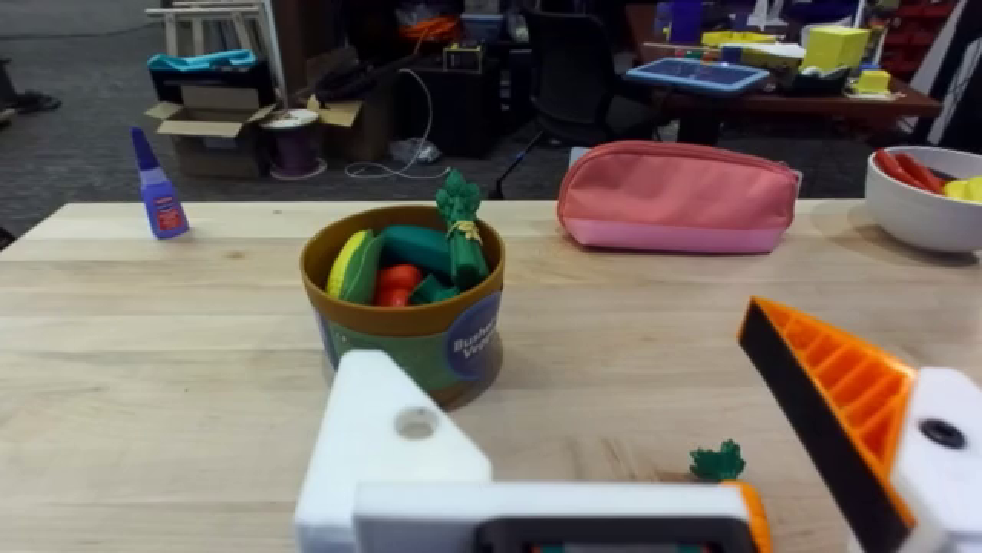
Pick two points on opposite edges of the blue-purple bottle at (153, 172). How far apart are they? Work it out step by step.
Real size ≈ 10.9 cm
Edges: (142, 131), (172, 236)
Size in pixels = √((172 − 142)² + (236 − 131)²) = 109 px
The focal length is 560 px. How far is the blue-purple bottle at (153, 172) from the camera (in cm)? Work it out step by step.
Depth = focal length × real size ÷ size in pixels = 560 × 10.9 ÷ 109 = 56.0 cm
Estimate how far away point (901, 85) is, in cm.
148.9
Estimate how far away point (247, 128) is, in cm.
288.8
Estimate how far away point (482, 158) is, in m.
3.13
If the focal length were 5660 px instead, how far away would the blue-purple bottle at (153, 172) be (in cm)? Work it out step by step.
Depth = focal length × real size ÷ size in pixels = 5660 × 10.9 ÷ 109 = 566.0 cm
